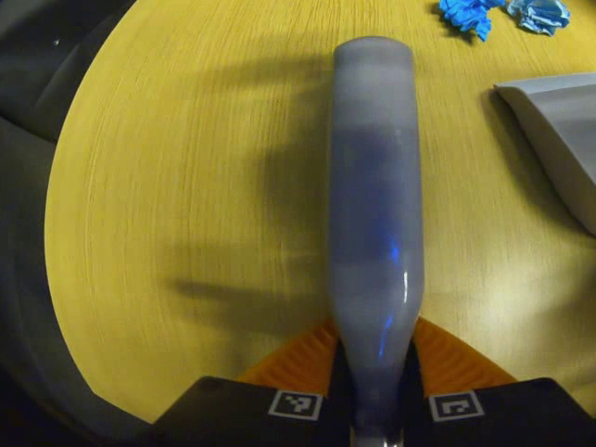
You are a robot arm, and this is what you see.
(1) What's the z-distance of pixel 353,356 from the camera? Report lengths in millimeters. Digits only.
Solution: 104
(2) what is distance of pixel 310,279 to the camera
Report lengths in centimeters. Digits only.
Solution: 15.8
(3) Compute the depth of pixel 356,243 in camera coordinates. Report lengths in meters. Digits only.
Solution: 0.105
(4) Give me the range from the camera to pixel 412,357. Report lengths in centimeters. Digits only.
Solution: 10.1
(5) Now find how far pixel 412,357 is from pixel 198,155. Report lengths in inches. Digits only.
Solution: 7.0
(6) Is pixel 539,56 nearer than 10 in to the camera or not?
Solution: Yes.
